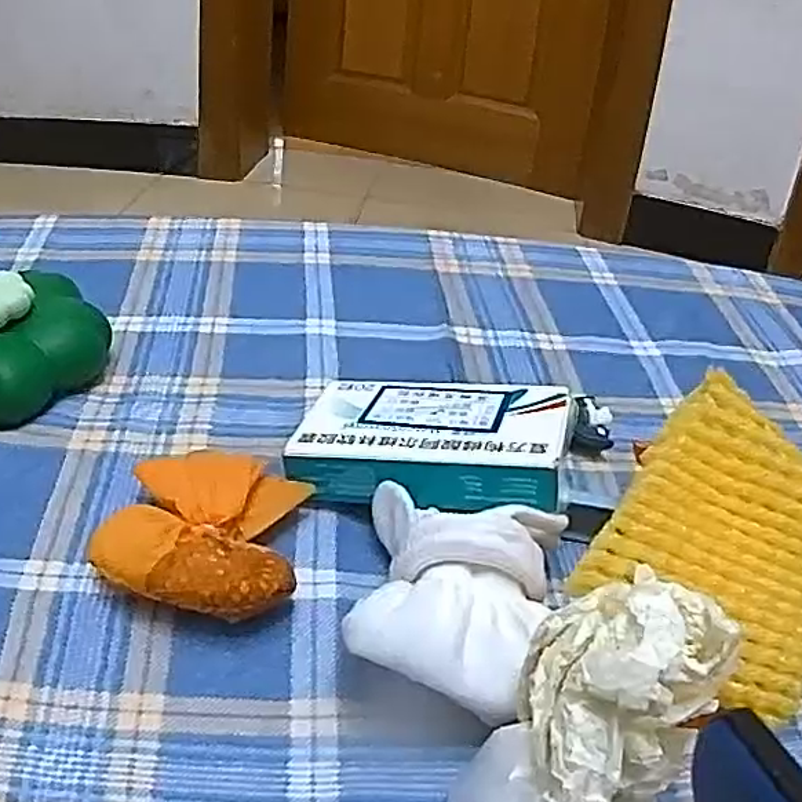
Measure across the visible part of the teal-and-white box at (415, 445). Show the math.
True size: about 8.9 cm
Endpoints: (287, 443), (564, 449)
Size in pixels = sqrt((564 - 287)^2 + (449 - 443)^2) = 277 px
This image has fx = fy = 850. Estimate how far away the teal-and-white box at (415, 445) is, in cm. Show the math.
Depth = focal length * true size / size in pixels = 850 * 8.9 / 277 = 27.3 cm
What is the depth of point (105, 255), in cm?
41.7
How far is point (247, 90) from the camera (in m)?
1.826
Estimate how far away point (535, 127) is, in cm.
187.5
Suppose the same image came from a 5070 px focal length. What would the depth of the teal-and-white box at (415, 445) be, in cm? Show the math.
Depth = focal length * true size / size in pixels = 5070 * 8.9 / 277 = 162.9 cm
